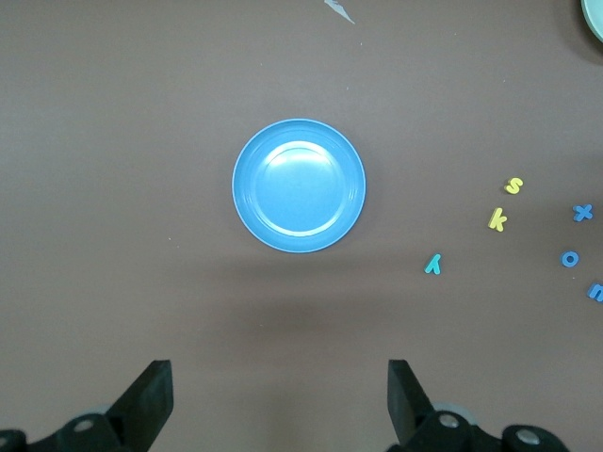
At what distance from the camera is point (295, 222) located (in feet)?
1.852

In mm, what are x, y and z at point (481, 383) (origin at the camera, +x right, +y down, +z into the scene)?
(296, 256, 604)

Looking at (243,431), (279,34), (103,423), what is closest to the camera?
(103,423)

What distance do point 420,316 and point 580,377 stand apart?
288 millimetres

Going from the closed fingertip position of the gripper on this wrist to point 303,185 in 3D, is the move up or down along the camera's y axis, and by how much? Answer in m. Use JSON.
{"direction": "up", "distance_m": 0.131}

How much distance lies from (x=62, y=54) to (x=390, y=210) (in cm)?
54.7

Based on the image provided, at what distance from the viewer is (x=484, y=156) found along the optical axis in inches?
21.72

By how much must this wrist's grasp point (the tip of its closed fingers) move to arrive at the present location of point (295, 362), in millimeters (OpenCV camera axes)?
(-5, 157, 440)

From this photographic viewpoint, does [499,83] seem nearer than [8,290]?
Yes

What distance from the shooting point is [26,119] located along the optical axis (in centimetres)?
55.6

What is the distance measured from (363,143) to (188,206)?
28.6 cm

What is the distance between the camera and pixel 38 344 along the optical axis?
1.998 ft

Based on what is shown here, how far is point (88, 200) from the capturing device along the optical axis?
572 mm

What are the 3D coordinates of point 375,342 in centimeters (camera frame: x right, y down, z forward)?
(11.6, 18.4, 59.7)

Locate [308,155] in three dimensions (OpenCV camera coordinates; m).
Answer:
(0.006, -0.112, 0.552)

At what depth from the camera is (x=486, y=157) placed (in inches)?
21.73

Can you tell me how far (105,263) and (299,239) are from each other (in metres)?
0.318

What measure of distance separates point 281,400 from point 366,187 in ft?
1.253

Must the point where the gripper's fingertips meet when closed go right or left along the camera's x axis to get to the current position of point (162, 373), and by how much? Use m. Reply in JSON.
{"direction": "left", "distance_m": 0.044}

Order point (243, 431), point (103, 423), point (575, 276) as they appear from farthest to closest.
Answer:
point (243, 431)
point (575, 276)
point (103, 423)

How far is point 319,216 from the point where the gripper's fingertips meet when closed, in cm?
40.8

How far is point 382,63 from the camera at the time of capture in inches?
21.07

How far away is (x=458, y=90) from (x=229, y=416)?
2.105 feet

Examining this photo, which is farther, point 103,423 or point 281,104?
point 281,104

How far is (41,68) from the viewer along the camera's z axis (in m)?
0.544

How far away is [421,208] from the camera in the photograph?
0.565m

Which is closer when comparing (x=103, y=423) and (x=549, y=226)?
(x=103, y=423)
